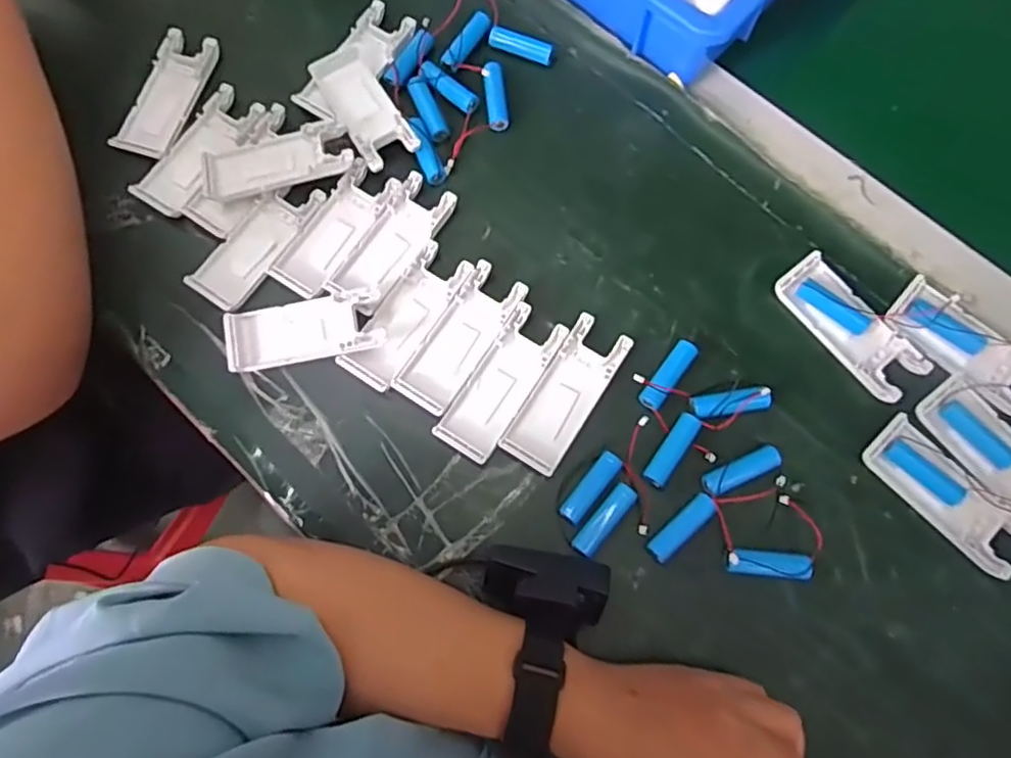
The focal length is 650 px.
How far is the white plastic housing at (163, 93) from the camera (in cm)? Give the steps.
Opposite edges: (206, 37), (142, 155)
Physical size ≈ 10.0 cm
Apparent size = √((206 - 142)² + (155 - 37)²) = 134 px
Distance from the camera = focal length × physical size / apparent size = 650 × 10.0 / 134 = 48.5 cm
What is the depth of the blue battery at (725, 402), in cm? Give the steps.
Opposite edges: (691, 409), (772, 396)
Physical size ≈ 5.2 cm
Apparent size = √((772 - 691)² + (409 - 396)²) = 82 px
Distance from the camera = focal length × physical size / apparent size = 650 × 5.2 / 82 = 41.2 cm
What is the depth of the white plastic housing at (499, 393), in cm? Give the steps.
Opposite edges: (561, 324), (470, 460)
Physical size ≈ 10.7 cm
Apparent size = √((561 - 470)² + (460 - 324)²) = 164 px
Distance from the camera = focal length × physical size / apparent size = 650 × 10.7 / 164 = 42.4 cm
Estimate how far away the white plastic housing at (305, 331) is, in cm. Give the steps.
Opposite edges: (225, 357), (384, 329)
Physical size ≈ 10.7 cm
Apparent size = √((384 - 225)² + (357 - 329)²) = 161 px
Distance from the camera = focal length × physical size / apparent size = 650 × 10.7 / 161 = 43.2 cm
